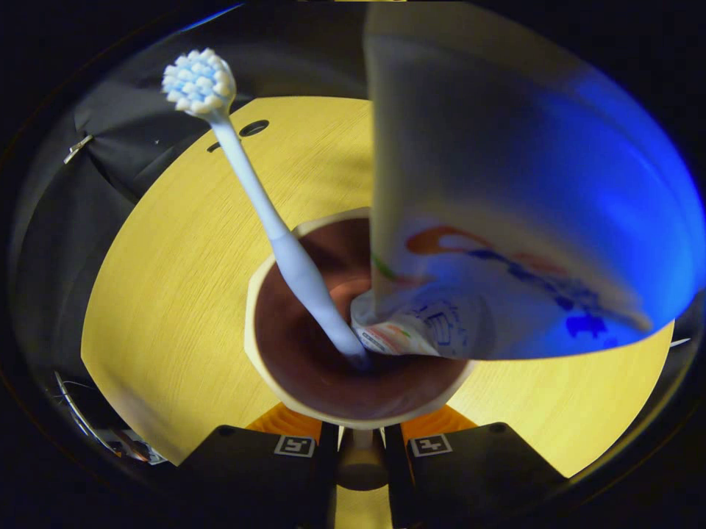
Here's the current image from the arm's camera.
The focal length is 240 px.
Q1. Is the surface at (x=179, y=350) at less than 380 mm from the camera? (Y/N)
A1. Y

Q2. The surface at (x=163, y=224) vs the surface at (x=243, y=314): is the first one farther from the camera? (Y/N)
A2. Y

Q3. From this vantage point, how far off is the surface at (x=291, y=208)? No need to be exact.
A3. approx. 229 mm

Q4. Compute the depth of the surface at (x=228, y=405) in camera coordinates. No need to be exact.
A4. approx. 161 mm

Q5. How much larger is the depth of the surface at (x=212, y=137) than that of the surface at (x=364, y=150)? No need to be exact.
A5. approx. 64 mm

